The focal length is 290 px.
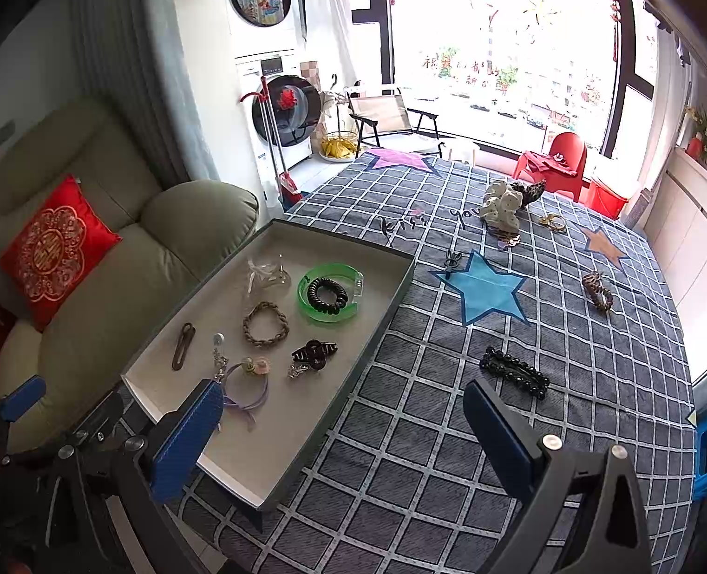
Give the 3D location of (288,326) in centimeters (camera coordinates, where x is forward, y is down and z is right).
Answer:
(29.8, 4.2, -7.0)

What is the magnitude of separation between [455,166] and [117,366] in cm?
89.2

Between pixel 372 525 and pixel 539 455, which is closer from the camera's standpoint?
pixel 539 455

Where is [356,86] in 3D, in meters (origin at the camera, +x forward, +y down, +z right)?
(1.619, -1.384, 0.032)

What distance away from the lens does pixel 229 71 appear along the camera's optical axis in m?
0.85

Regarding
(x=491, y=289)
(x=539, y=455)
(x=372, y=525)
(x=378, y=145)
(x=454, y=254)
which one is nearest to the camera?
(x=539, y=455)

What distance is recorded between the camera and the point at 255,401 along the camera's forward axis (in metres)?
0.24

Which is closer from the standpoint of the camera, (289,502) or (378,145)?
(289,502)

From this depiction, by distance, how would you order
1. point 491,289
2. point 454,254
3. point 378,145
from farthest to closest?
1. point 378,145
2. point 454,254
3. point 491,289

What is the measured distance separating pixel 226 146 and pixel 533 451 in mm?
1265

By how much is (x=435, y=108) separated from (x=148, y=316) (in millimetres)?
2285

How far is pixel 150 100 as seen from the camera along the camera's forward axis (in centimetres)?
63.2

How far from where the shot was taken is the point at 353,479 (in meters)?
0.19

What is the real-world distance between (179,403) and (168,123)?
3.018ft

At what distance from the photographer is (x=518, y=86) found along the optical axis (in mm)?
1436

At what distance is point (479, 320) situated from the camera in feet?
0.98

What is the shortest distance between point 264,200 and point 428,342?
4.428 feet

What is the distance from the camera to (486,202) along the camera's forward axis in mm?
432

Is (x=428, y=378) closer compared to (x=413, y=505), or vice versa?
(x=413, y=505)

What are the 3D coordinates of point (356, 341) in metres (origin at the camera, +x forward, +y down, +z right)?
(0.283, 0.055, 0.004)

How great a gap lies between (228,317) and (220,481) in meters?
0.19

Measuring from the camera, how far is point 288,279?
1.133 feet

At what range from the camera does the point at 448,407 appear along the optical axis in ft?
0.76
